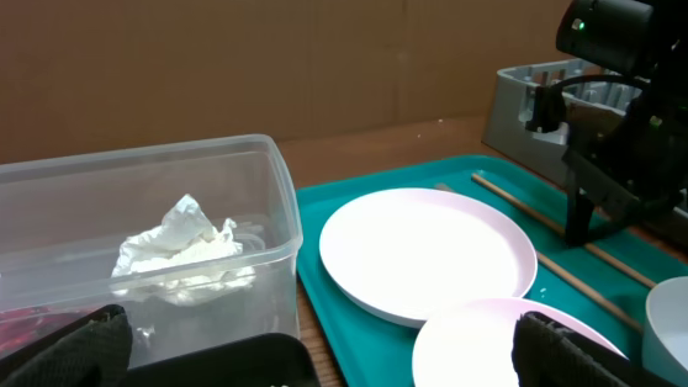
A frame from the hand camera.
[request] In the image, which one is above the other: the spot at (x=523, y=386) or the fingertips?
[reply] The fingertips appear above the spot at (x=523, y=386) in the image.
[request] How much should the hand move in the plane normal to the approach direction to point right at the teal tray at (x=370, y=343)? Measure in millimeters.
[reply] The sideways and vertical offset from the gripper's axis to the teal tray at (x=370, y=343) is 34 mm to the right and 158 mm down.
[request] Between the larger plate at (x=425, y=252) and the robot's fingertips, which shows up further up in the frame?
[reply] In the frame, the larger plate at (x=425, y=252) appears further up.
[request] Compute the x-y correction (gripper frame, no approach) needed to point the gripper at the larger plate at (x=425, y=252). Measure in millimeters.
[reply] Move the gripper 94 mm to the right and 145 mm down.
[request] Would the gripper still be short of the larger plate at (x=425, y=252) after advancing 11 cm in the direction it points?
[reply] yes
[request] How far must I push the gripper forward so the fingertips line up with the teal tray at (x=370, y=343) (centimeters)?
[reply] Approx. 14.0 cm.
